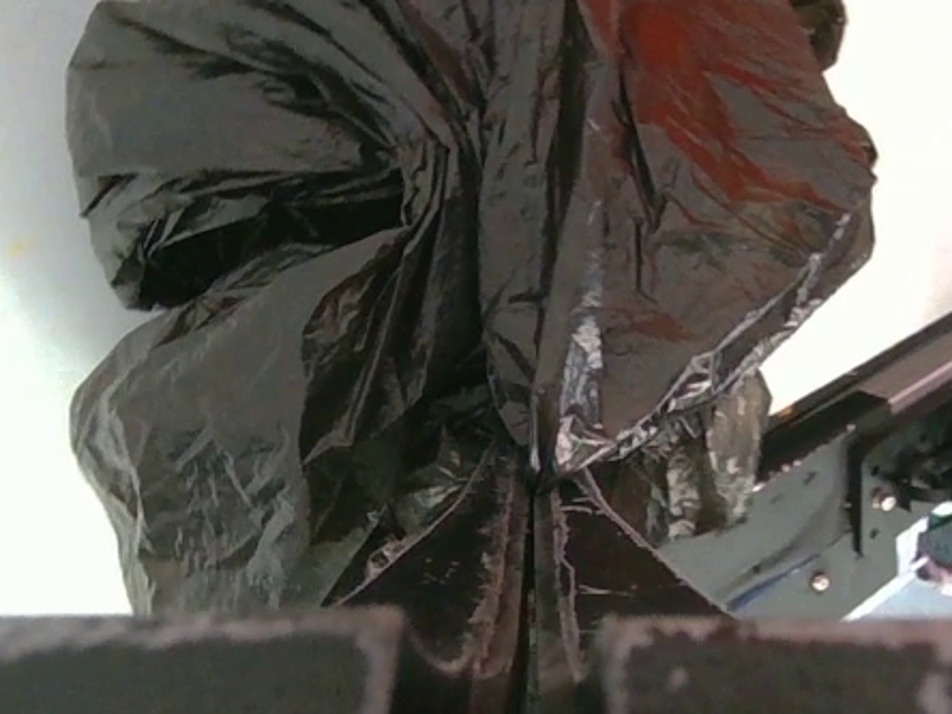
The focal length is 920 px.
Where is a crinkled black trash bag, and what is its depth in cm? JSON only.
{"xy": [472, 155], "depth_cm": 13.6}
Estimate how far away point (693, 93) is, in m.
0.148
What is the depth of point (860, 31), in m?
0.384
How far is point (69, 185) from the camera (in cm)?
23.0
